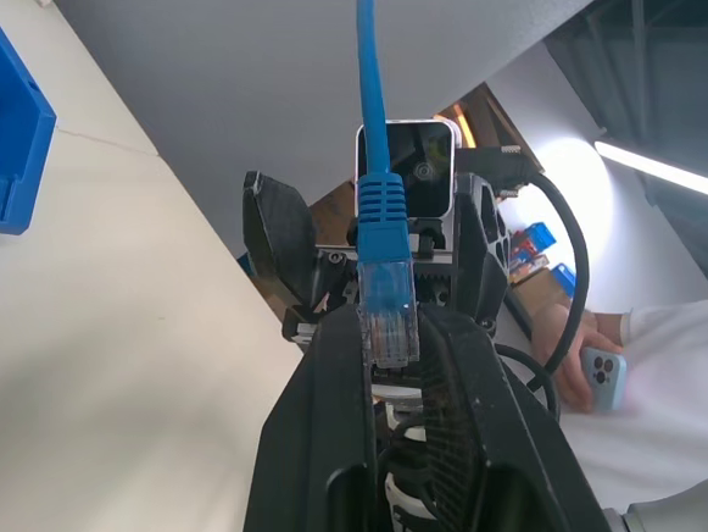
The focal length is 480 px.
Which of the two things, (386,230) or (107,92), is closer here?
(386,230)

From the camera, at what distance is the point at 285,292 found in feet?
0.572

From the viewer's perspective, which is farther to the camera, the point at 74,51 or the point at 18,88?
the point at 74,51

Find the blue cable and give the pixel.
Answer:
(382, 275)

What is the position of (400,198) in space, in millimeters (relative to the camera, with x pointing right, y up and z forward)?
(10, 15, 108)

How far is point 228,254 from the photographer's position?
653 mm

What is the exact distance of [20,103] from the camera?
0.257 m

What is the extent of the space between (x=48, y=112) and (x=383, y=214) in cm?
24.5

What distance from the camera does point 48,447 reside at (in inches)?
9.55

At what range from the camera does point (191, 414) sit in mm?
357

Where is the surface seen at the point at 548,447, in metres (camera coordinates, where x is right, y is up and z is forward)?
(0.025, -0.023, 0.061)

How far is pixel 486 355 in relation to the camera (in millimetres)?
75

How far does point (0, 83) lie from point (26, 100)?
0.018 meters

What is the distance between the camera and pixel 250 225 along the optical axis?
0.163m

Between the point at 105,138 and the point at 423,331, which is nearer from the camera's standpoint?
the point at 423,331

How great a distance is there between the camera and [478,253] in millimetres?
181

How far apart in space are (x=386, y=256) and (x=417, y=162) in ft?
0.313

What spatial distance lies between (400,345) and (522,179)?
13.7 centimetres
